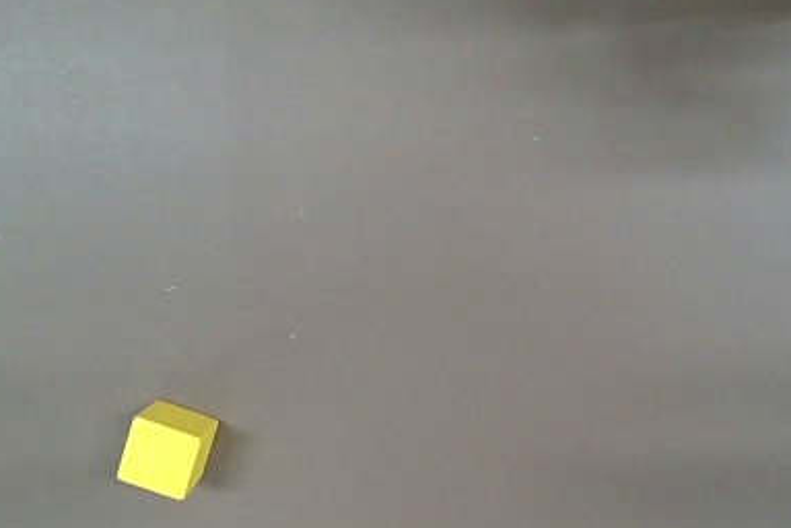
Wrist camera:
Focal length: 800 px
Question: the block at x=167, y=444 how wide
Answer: about 5.5 cm

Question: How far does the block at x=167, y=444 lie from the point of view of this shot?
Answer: about 55.2 cm

